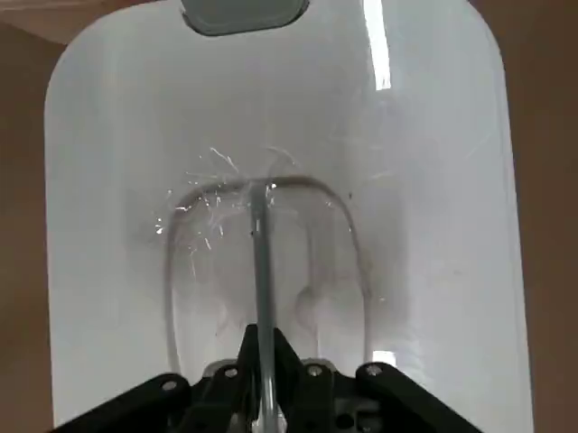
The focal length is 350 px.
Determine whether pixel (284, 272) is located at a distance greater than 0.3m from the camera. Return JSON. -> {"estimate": false}
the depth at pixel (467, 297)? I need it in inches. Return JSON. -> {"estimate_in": 6}
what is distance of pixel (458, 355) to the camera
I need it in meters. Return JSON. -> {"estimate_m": 0.16}
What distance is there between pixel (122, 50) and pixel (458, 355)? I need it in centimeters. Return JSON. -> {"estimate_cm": 23}
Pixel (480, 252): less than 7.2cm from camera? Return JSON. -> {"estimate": false}
